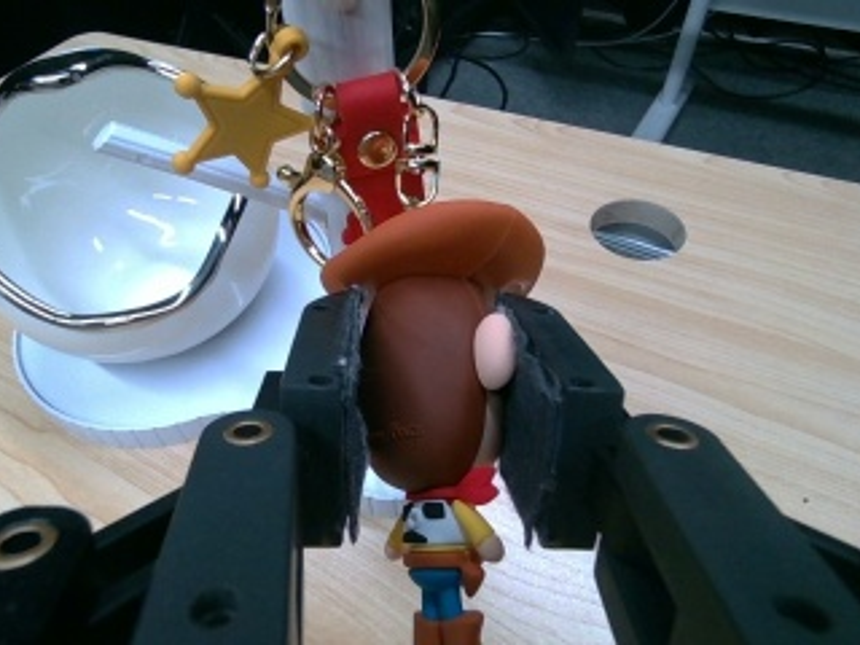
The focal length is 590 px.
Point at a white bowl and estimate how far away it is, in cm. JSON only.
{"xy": [116, 253], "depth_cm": 29.3}
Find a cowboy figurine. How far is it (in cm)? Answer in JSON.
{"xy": [455, 251], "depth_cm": 9.7}
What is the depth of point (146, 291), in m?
0.295
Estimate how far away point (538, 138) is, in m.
0.385
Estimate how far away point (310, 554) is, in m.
0.225
